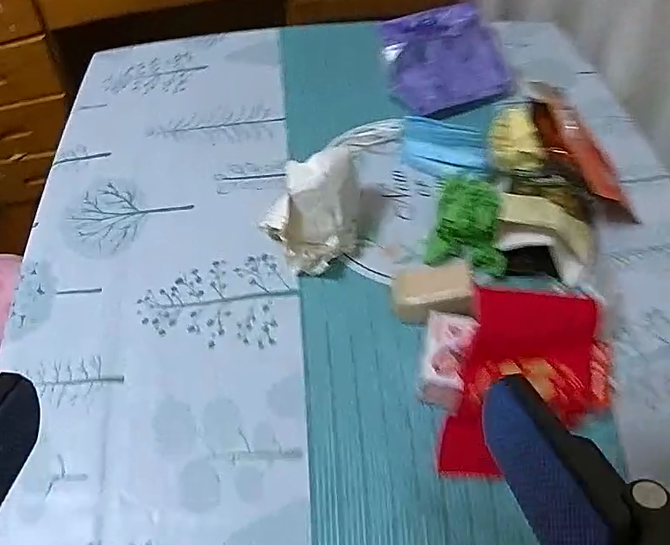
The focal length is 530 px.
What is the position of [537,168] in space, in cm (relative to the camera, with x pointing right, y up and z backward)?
(18.3, 8.8, -44.6)

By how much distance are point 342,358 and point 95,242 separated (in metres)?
0.24

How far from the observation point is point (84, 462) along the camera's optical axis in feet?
1.06

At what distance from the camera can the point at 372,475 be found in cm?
33.1

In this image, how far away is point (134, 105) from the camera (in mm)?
543

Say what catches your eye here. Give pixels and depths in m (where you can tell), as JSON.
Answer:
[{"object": "blue mask", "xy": [442, 153], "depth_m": 0.465}, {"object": "crumpled white tissue", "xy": [317, 204], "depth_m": 0.384}, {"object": "red packet", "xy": [524, 369]}, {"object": "purple bag", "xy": [445, 59], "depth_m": 0.534}, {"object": "table", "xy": [172, 335], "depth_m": 0.385}, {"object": "orange wrapper", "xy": [585, 153], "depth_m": 0.406}]

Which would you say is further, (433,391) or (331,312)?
(331,312)

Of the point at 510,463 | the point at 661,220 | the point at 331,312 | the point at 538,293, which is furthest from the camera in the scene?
the point at 661,220

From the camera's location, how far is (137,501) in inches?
12.27

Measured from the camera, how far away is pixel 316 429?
349mm

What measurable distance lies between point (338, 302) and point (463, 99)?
0.876 ft

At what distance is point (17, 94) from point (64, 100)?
0.357ft

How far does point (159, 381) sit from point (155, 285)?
8.6 centimetres

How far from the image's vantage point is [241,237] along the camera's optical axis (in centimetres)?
43.9

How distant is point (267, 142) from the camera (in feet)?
1.66

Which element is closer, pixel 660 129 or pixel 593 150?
pixel 593 150

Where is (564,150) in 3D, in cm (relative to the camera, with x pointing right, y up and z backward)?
(20.1, 10.0, -42.1)

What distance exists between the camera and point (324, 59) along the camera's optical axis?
1.939ft
